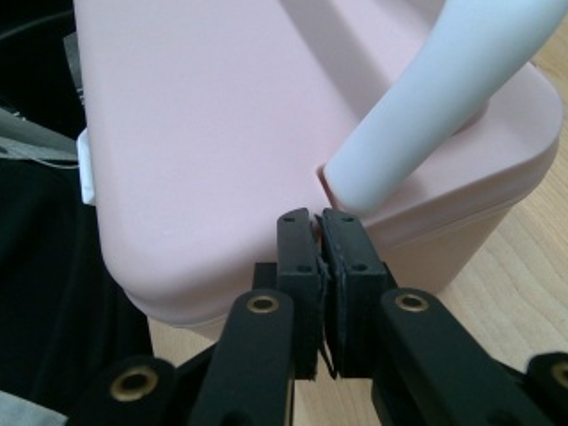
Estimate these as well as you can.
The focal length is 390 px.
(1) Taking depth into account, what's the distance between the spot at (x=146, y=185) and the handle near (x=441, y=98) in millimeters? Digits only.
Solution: 98
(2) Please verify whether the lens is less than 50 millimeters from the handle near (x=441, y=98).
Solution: No.
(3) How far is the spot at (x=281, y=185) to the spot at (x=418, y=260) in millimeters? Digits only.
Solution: 88
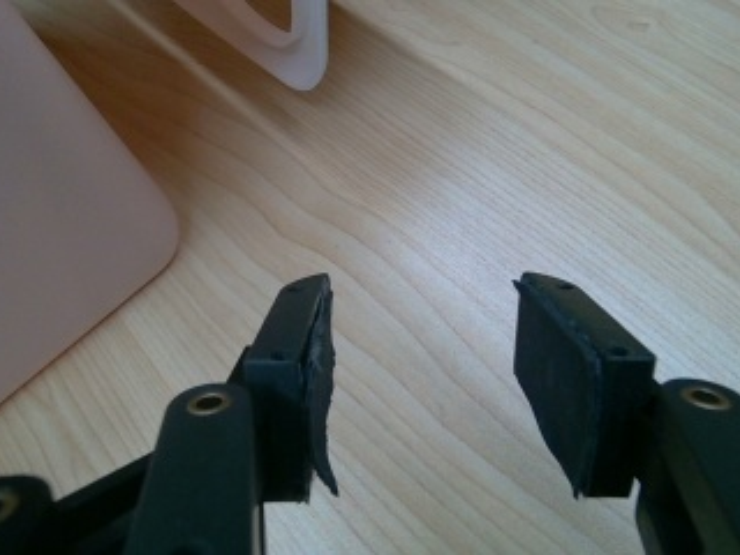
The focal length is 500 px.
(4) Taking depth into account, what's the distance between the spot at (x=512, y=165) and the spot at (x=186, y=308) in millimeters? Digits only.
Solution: 144
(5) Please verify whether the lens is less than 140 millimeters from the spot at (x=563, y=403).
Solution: Yes.
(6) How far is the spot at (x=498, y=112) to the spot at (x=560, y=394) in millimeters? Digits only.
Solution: 168
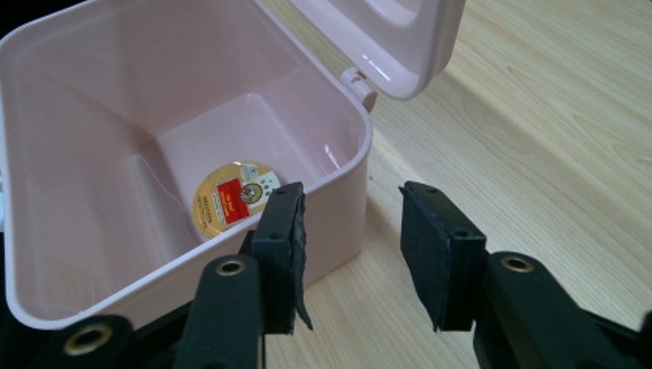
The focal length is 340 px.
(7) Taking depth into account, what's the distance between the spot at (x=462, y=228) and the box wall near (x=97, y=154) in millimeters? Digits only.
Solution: 301
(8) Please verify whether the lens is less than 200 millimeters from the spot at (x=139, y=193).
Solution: No.
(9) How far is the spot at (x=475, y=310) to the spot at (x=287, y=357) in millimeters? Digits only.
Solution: 175
